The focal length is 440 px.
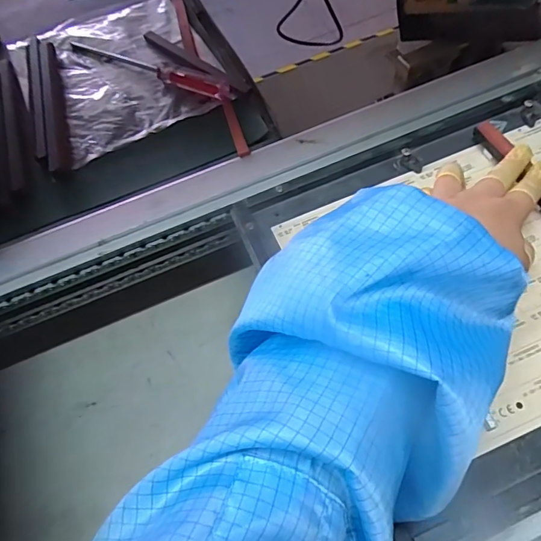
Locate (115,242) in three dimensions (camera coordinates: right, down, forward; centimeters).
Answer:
(-12.9, -2.3, 37.1)

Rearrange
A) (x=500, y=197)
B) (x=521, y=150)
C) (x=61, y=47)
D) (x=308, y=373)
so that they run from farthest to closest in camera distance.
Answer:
1. (x=61, y=47)
2. (x=521, y=150)
3. (x=500, y=197)
4. (x=308, y=373)

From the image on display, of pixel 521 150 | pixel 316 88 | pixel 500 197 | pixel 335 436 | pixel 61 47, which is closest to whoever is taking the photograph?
pixel 335 436

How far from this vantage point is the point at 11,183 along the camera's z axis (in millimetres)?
403

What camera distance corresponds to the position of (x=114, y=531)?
0.544ft

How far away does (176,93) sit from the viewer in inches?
17.94

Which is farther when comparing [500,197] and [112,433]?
[112,433]

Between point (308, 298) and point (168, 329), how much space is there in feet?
0.951

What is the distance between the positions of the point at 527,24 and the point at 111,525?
62.7 centimetres

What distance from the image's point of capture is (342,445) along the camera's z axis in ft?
0.533

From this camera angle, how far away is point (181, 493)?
166mm

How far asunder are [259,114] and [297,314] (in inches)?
11.28

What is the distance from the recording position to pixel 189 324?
45.5 centimetres

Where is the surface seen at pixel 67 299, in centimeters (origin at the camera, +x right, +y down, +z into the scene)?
(-17.7, 2.5, 38.7)

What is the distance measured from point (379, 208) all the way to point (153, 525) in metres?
0.164

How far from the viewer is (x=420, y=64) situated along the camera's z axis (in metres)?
0.529

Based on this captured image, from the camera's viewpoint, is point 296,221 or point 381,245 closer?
point 381,245

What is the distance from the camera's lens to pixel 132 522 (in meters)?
0.166

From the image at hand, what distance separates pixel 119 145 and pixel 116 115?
0.036 m

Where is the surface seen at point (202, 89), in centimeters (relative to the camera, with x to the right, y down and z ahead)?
(-6.7, -17.9, 43.9)

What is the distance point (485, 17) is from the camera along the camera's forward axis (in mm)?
515

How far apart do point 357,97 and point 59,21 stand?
1.300 feet

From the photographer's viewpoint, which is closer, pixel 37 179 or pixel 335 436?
pixel 335 436
